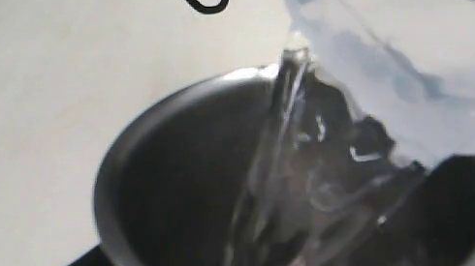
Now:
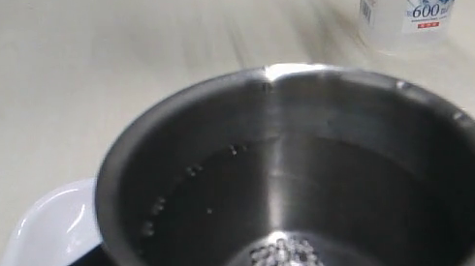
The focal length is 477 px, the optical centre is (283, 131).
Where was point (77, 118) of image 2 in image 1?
hidden
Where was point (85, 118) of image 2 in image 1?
hidden
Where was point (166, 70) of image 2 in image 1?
hidden
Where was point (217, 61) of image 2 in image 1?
hidden
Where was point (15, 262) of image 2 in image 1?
out of view
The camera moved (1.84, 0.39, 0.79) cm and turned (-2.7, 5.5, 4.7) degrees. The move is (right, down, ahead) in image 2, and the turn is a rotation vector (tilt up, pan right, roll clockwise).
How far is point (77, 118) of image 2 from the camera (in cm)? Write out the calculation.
Match in image 1: hidden, so can't triangulate
Estimated depth ~ 29.9 cm
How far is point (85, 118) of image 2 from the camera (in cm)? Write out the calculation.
Match in image 1: hidden, so can't triangulate
Estimated depth ~ 29.9 cm
